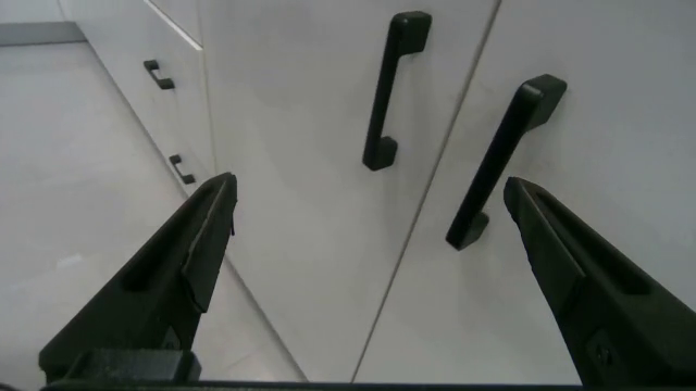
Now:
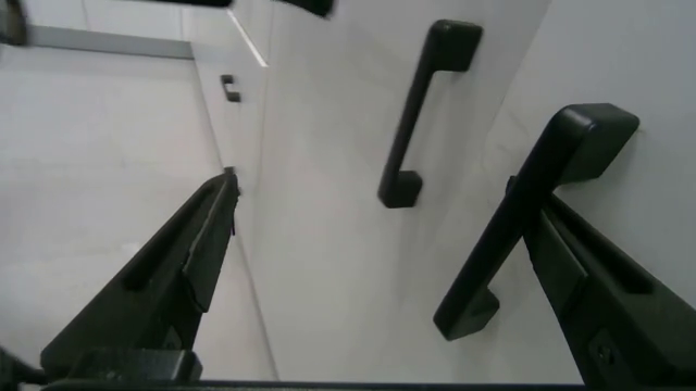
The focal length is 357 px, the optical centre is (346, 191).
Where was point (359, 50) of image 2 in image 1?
[312, 32]
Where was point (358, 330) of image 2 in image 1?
[359, 275]
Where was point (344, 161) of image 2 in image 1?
[316, 135]
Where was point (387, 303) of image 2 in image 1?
[384, 247]
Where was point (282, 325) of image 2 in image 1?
[277, 290]
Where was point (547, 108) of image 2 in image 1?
[493, 78]
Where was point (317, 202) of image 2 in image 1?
[293, 175]
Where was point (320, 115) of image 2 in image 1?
[279, 95]
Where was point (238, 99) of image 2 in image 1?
[172, 85]
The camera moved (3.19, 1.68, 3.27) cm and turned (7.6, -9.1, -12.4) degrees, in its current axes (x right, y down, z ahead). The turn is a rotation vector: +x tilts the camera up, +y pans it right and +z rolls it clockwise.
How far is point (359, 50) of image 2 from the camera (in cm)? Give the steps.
Same point in image 1: (312, 32)
Lens distortion: small
Corrected for the turn = (312, 32) rotated by (-7.6, 9.1, 12.4) degrees = (397, 88)
Disparity in x = 397 - 359 = 38 px
Pixels from centre = 397 - 346 = 51 px
Depth = (focal length × move right - pixels from centre × move ahead) / disparity = (357 × 3.19 - 51 × 3.27) / 38 = (1138.83 - 166.77) / 38 = 972.06 / 38 = 25.6 cm
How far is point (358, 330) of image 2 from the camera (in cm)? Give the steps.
Same point in image 1: (359, 275)
Lens distortion: small
Corrected for the turn = (359, 275) rotated by (-7.6, 9.1, 12.4) degrees = (393, 336)
Disparity in x = 393 - 358 = 35 px
Pixels from centre = 393 - 346 = 47 px
Depth = (focal length × move right - pixels from centre × move ahead) / disparity = (357 × 3.19 - 47 × 3.27) / 35 = (1138.83 - 153.69) / 35 = 985.14 / 35 = 28.1 cm
